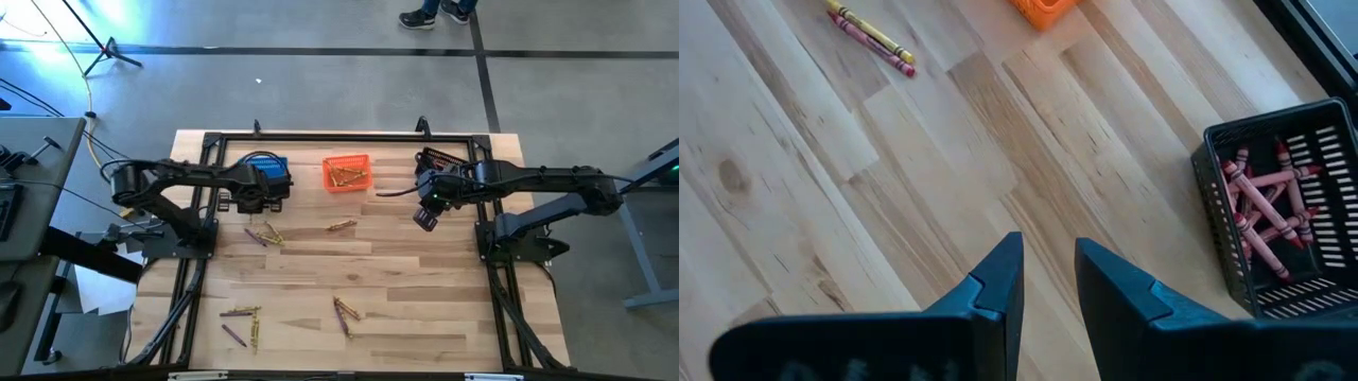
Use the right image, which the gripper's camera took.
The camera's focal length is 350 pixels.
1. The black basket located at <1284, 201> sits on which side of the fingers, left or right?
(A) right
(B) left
A
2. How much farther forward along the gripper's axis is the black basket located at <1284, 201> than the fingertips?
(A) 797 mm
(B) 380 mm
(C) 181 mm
C
